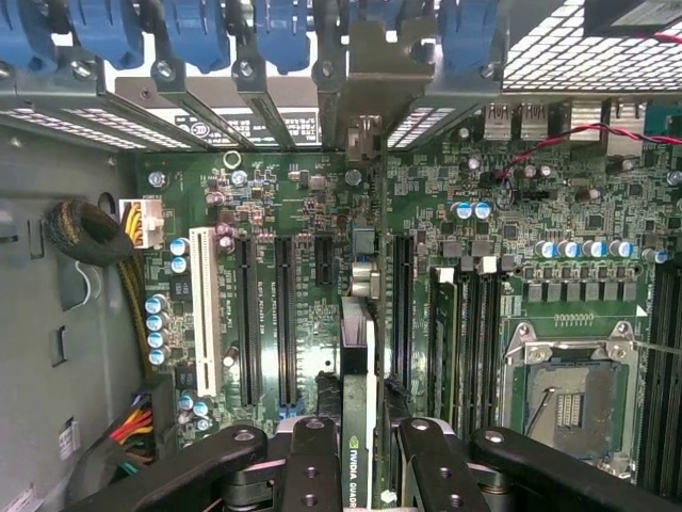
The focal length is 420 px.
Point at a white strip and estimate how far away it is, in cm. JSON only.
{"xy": [203, 293], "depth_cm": 21.0}
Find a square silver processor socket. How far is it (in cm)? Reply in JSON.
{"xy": [569, 390], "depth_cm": 23.2}
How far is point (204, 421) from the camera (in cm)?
22.7
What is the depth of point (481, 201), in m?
0.219
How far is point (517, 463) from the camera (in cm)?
8.8
